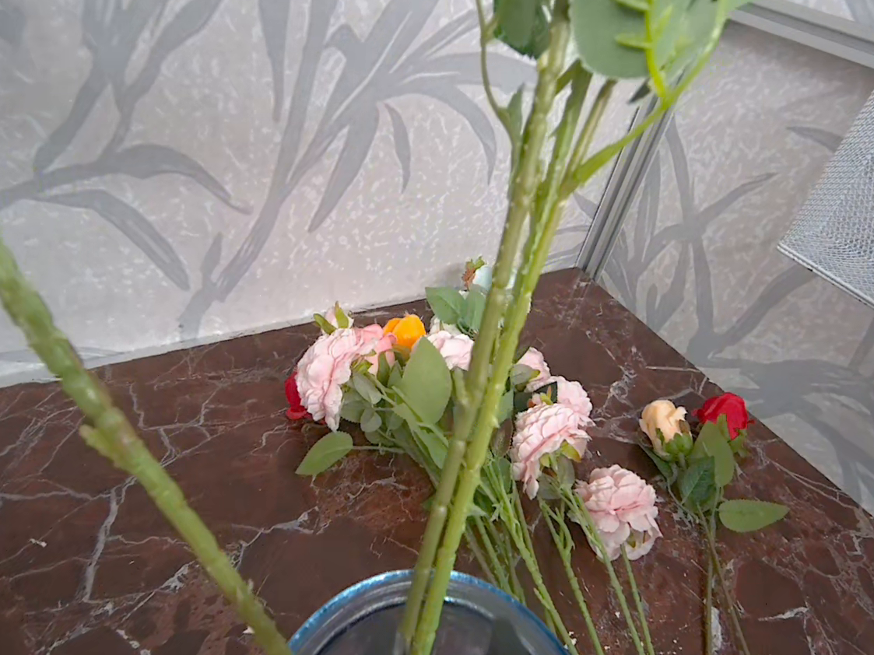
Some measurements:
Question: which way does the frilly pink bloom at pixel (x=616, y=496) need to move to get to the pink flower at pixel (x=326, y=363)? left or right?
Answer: left

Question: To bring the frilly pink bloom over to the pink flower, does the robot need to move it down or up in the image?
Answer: up

